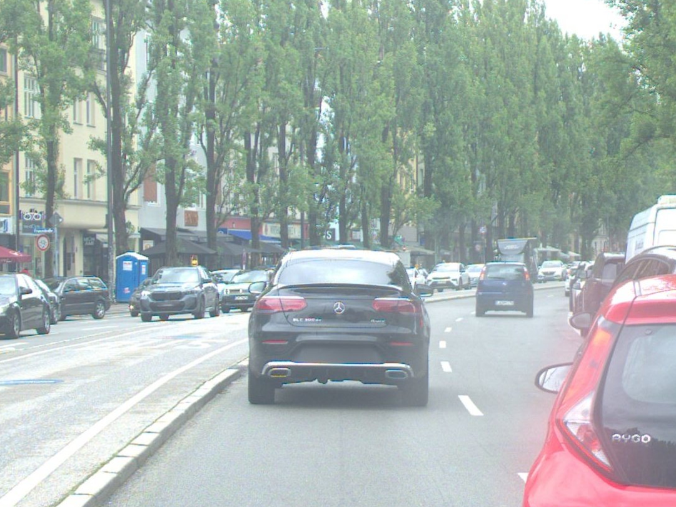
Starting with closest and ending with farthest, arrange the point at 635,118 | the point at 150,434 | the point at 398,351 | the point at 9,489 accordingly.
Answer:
the point at 9,489 → the point at 150,434 → the point at 398,351 → the point at 635,118

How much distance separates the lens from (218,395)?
22.2m

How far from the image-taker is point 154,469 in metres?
14.9

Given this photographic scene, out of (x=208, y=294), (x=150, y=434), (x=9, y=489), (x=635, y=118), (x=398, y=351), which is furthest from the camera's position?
(x=635, y=118)

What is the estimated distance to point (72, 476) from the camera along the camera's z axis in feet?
45.5

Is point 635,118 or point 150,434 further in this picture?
point 635,118

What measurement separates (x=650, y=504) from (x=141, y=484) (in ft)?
24.6

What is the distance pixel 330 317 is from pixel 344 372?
56cm

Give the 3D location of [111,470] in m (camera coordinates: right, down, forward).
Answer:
(-1.51, 1.43, 14.30)

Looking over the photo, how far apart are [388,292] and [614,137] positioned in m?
56.8

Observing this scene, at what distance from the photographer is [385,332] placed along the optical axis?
21.0 m

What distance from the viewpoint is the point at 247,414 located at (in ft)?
67.9

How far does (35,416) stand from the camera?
755 inches

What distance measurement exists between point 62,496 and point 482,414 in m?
8.95

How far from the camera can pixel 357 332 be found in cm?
2098

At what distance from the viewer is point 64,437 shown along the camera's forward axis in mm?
17096

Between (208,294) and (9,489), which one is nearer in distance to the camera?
(9,489)

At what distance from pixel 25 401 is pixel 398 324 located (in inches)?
148

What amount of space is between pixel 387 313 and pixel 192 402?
2.10 metres

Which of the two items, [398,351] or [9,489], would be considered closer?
[9,489]

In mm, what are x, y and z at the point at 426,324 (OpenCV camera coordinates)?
(869, 689, 21045)

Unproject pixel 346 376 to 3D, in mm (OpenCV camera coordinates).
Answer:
(77, 1190, 20984)

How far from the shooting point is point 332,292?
21.1m
